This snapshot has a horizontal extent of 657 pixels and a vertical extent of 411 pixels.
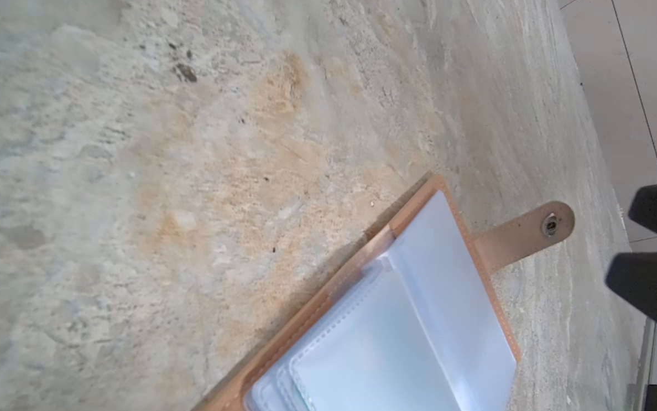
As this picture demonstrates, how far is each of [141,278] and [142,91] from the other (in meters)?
0.046

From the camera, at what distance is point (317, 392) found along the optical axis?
96 mm

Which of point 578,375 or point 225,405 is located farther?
point 578,375

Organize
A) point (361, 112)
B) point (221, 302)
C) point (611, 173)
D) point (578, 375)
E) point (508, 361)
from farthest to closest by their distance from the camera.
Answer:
point (611, 173) → point (578, 375) → point (508, 361) → point (361, 112) → point (221, 302)

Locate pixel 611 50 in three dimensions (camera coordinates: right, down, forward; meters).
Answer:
(0.385, -0.193, 0.589)

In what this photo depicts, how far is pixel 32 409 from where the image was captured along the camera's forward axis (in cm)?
6.1

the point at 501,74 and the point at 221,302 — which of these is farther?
the point at 501,74

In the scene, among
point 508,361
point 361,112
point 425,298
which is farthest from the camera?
point 508,361

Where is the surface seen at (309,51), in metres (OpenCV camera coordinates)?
(-0.009, -0.054, 0.152)

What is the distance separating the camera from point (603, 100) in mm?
600

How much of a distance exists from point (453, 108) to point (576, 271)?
20.5cm

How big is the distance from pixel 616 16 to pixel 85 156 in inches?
27.56

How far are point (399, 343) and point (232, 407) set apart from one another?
61 millimetres

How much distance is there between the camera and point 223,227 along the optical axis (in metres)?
0.102

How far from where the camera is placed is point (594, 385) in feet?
1.003

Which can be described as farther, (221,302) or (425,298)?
(425,298)

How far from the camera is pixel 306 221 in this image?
0.411 feet

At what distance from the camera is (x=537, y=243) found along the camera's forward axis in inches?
8.18

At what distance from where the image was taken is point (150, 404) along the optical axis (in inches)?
2.95

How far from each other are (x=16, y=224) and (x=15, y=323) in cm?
1.9

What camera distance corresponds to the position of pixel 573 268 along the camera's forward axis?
0.336 meters

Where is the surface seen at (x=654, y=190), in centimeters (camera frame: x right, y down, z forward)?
(13.9, -0.4, 17.8)
